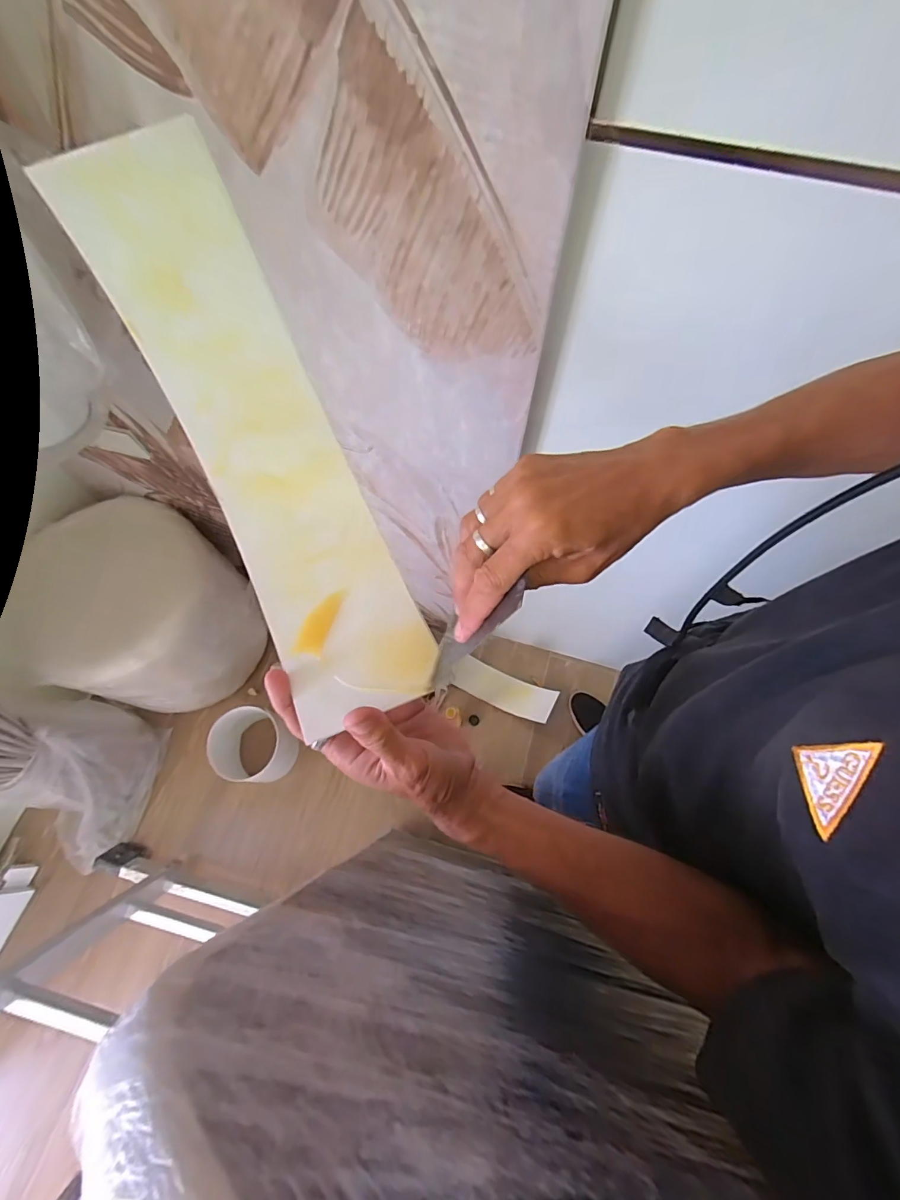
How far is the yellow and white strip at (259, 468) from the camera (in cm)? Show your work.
Endpoints: (107, 138), (386, 711)
Physical size: about 44.1 cm
Size in pixels = sqrt((386 - 107)^2 + (711 - 138)^2) = 637 px
Focal length: about 470 px
Depth = focal length * physical size / size in pixels = 470 * 44.1 / 637 = 32.5 cm
